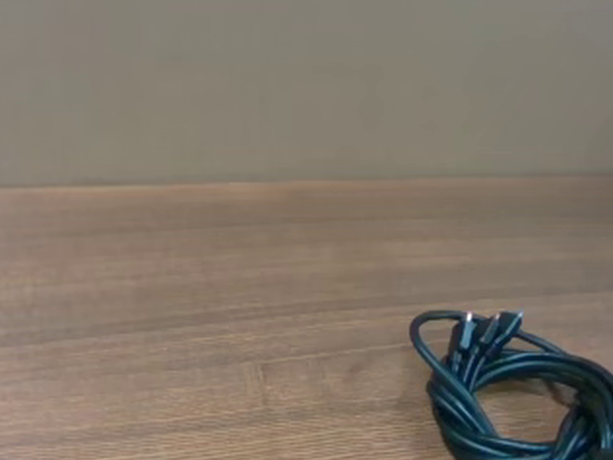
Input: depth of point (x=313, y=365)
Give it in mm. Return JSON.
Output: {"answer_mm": 388}
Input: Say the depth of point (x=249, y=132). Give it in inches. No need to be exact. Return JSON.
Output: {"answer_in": 24}
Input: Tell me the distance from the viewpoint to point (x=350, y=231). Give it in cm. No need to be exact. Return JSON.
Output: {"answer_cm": 55}
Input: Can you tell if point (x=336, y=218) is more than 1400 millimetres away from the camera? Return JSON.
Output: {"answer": false}
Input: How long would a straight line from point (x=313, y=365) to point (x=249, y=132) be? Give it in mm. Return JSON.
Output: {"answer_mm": 294}
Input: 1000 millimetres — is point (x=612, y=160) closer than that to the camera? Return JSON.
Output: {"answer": true}
